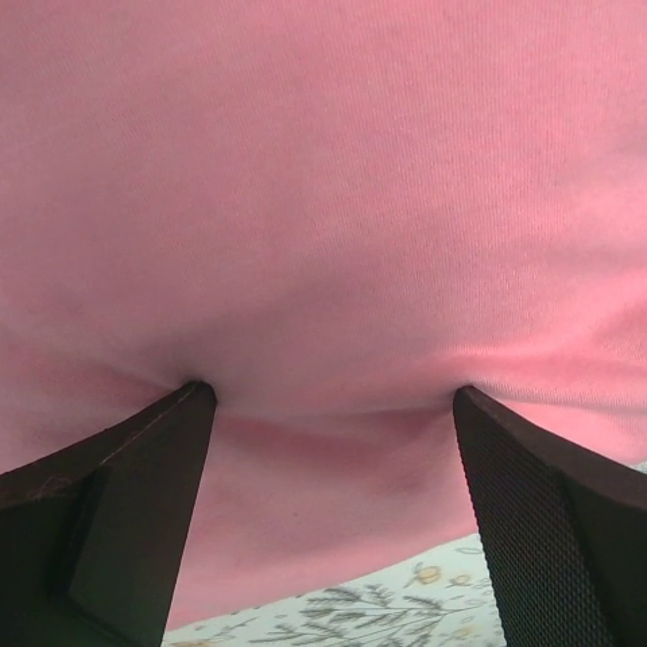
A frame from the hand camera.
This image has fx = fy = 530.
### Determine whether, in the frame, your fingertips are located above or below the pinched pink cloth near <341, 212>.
The fingertips appear below the pinched pink cloth near <341, 212> in the frame.

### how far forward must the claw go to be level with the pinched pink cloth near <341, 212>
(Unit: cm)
I'd say 1.7 cm.

